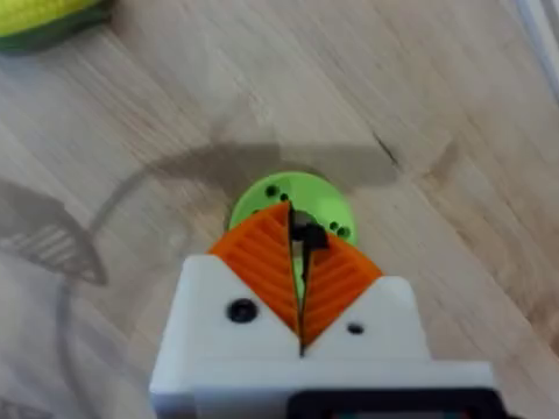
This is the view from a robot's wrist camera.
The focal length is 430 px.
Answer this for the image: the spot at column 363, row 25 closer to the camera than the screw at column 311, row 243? No.
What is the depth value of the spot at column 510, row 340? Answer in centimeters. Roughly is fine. 34 cm from the camera.
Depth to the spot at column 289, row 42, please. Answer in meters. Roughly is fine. 0.29 m, roughly.
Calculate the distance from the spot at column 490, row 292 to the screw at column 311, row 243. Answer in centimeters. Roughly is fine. Estimated: 22 cm.
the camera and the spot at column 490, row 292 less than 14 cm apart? No.
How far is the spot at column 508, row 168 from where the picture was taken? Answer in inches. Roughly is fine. Roughly 13 in.
